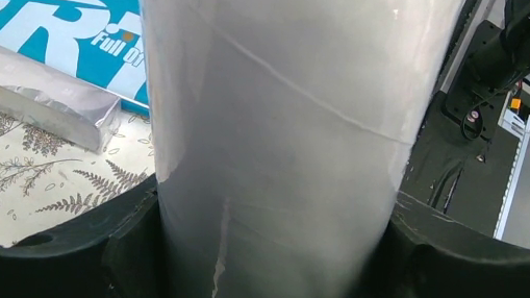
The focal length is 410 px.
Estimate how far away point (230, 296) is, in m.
0.09
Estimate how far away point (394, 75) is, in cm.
6.2
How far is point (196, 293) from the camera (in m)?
0.09
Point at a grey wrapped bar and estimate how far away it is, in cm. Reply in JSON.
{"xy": [26, 93], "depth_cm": 33.0}
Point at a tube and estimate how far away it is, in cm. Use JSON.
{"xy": [281, 70], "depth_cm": 5.8}
